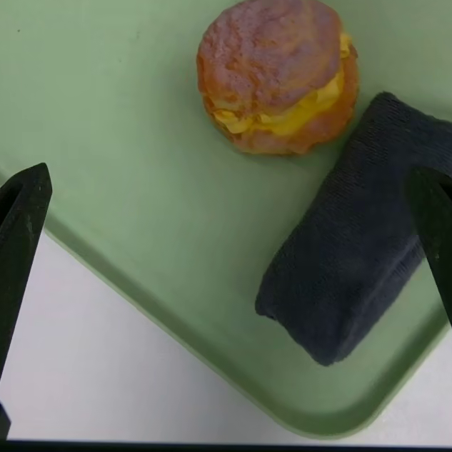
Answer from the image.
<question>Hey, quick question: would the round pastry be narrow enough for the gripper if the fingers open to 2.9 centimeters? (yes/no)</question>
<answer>no</answer>
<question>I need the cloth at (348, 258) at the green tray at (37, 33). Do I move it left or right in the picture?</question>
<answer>left</answer>
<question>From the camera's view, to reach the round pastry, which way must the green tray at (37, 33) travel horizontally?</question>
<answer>right</answer>
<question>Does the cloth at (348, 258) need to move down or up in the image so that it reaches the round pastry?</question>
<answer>up</answer>
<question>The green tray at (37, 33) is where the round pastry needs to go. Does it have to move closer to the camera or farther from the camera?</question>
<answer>farther</answer>
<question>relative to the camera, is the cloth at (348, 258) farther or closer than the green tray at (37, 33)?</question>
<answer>closer</answer>
